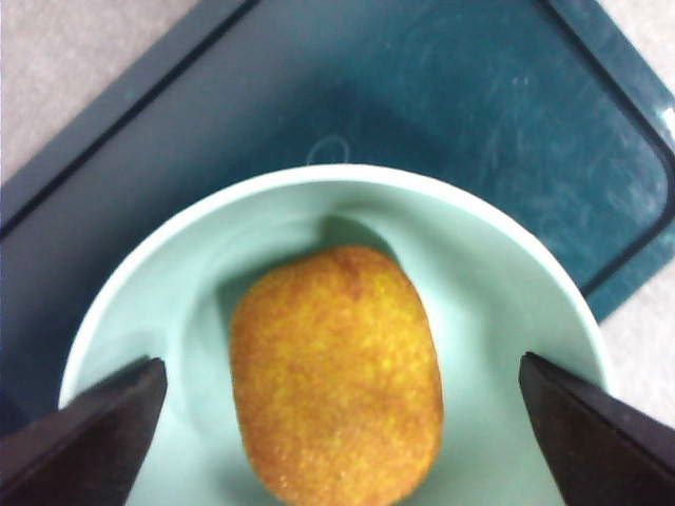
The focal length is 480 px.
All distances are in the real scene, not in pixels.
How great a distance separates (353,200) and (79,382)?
0.247 feet

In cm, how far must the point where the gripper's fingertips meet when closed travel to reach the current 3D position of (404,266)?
3.8

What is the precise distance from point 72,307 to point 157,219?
41 mm

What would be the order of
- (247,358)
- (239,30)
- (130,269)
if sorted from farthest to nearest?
(239,30), (247,358), (130,269)

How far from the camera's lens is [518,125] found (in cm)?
15.9

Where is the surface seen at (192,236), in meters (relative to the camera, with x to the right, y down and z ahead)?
(-0.036, -0.004, 0.112)

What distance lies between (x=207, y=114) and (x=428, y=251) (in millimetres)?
85

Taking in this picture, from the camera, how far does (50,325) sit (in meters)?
0.161

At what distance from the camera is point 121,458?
10.3cm

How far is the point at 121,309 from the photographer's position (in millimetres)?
106

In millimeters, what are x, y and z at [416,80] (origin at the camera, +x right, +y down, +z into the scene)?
(23, -57, 158)

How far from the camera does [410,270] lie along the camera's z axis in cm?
14.5

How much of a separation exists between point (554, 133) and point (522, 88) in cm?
1.8

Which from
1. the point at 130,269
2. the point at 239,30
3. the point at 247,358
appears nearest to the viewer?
the point at 130,269

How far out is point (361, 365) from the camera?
115 mm

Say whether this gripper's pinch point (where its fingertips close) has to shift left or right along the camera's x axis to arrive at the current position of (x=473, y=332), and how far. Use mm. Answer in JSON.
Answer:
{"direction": "right", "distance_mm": 37}

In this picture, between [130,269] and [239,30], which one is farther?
[239,30]

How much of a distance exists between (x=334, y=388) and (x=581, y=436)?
2.09 inches

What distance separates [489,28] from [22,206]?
164 millimetres

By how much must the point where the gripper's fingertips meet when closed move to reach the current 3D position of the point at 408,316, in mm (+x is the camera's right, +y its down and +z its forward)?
(15, -13, 0)

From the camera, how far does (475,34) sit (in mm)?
157

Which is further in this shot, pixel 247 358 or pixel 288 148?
pixel 288 148

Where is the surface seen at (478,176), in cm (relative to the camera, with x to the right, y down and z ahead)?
(4.4, -2.6, 15.9)

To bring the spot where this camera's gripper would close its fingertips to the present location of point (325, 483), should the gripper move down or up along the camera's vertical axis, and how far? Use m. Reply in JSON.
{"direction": "down", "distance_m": 0.025}

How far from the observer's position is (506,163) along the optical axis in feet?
0.522

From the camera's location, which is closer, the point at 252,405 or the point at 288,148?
the point at 252,405

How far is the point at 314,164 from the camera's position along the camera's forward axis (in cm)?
15.9
